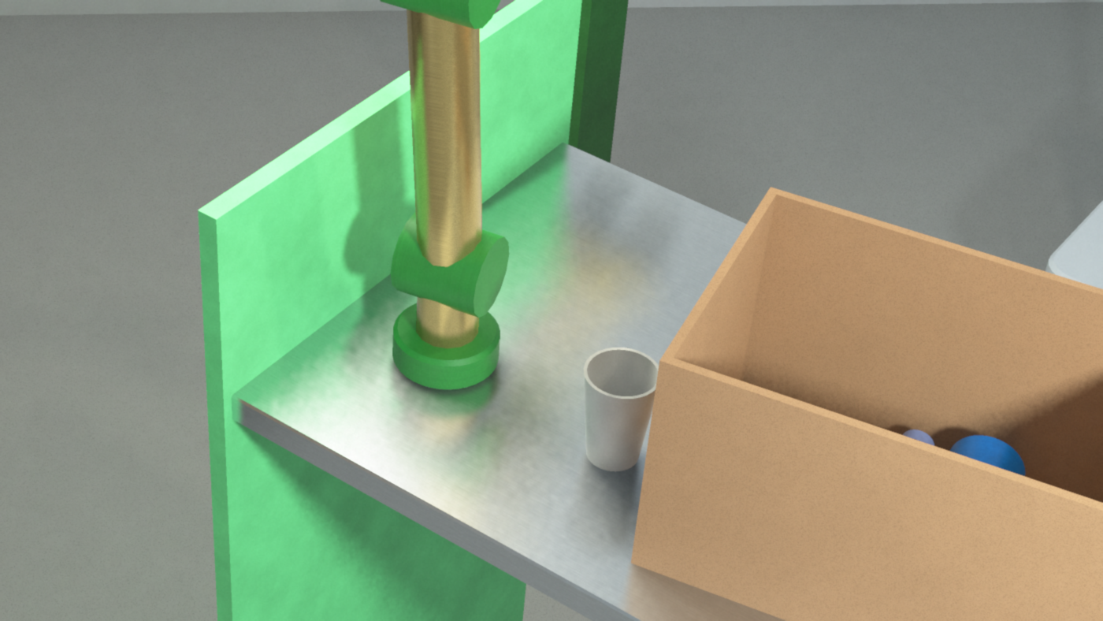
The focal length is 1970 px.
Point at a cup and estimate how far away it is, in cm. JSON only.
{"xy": [618, 406], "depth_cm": 165.3}
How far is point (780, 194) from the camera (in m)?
1.673
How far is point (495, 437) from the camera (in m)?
1.735
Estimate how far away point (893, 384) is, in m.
1.735
